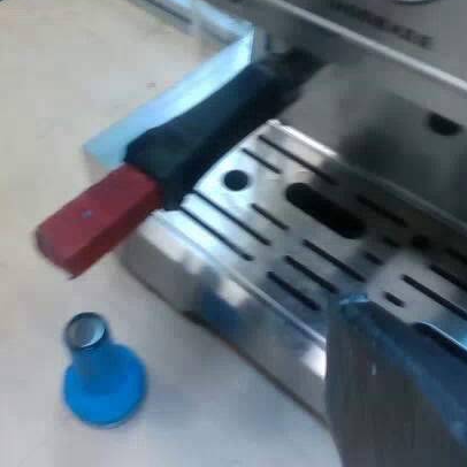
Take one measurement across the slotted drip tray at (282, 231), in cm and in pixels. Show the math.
Real size ≈ 13.3 cm
Opposite edges: (264, 367), (394, 192)
Size in the image = √((394 - 264)² + (367 - 192)²) = 218 px
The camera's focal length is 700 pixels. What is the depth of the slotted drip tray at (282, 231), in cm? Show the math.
Depth = focal length × real size / size in the image = 700 × 13.3 / 218 = 42.7 cm
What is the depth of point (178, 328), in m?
0.452
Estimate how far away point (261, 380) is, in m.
0.422
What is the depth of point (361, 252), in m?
0.405
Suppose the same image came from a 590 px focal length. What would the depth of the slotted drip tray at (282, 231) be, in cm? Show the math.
Depth = focal length × real size / size in the image = 590 × 13.3 / 218 = 36.0 cm
